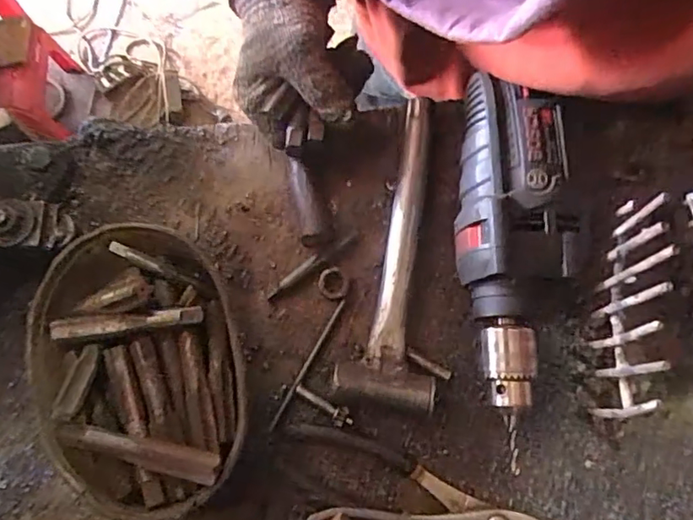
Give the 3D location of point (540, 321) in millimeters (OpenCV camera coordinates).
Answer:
(145, 46, 422)

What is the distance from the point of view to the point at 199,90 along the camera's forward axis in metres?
1.417

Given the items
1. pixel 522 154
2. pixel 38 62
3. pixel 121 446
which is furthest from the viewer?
pixel 38 62

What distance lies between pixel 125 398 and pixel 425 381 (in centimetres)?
20.2

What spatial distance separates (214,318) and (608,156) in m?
0.324

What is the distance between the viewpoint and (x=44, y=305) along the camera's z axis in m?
0.372

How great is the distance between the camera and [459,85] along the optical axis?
1.644ft

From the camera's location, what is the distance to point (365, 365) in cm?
39.1

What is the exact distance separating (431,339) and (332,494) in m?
0.132

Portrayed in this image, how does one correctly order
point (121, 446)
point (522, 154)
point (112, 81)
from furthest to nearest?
1. point (112, 81)
2. point (522, 154)
3. point (121, 446)

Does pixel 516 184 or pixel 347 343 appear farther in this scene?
pixel 347 343

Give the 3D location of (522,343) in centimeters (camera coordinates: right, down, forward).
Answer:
(11.6, 5.5, 37.3)

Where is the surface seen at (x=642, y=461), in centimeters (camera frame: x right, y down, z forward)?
(20.2, 13.7, 39.1)

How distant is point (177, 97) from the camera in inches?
54.18

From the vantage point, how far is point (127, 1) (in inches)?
58.20

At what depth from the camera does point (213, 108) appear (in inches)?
55.43

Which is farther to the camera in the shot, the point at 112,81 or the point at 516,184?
the point at 112,81

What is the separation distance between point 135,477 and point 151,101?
1226 mm

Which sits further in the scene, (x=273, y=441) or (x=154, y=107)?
(x=154, y=107)

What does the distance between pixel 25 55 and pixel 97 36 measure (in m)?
0.256

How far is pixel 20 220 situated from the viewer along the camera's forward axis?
1.217ft

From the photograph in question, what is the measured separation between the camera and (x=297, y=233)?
0.442 metres

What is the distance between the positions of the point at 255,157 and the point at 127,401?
0.216m
